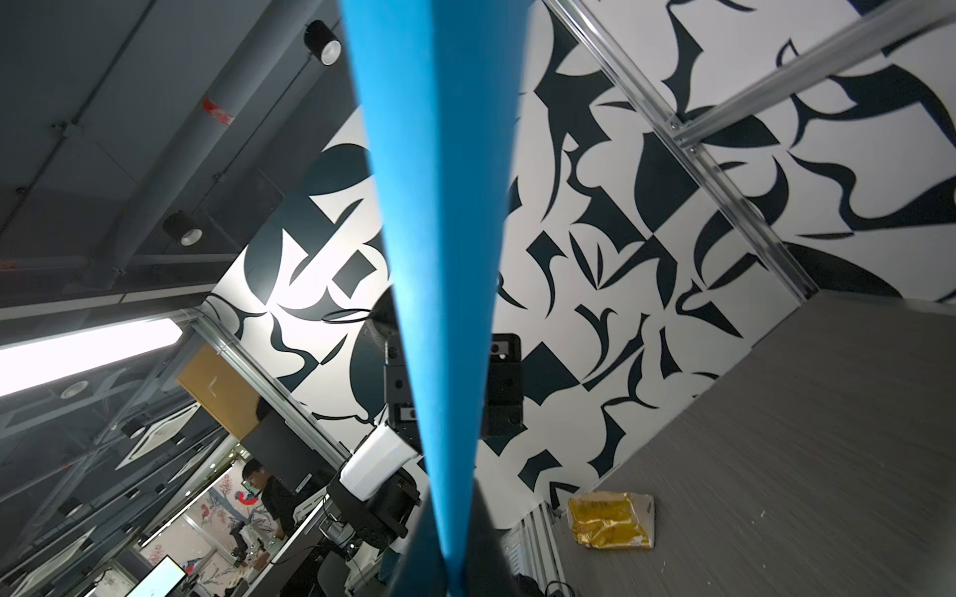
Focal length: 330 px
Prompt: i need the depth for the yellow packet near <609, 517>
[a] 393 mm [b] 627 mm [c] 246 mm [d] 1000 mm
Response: [b] 627 mm

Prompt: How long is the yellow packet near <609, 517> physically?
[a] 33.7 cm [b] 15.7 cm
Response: [b] 15.7 cm

